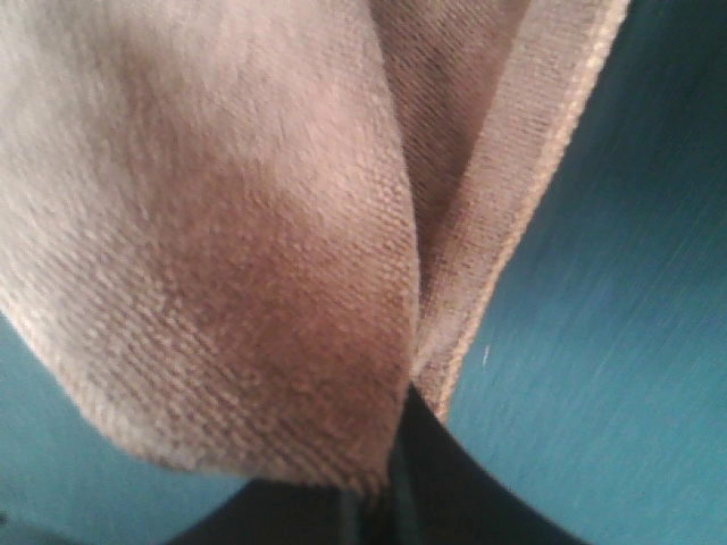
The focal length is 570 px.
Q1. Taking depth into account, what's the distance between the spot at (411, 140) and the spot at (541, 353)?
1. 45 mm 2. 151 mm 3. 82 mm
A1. 3

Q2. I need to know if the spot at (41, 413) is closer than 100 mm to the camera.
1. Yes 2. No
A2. 2

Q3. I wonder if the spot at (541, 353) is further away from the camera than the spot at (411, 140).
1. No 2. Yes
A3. 2

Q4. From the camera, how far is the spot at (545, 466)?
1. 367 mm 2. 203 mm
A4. 2

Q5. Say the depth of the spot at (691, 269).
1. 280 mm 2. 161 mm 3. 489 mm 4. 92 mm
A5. 2

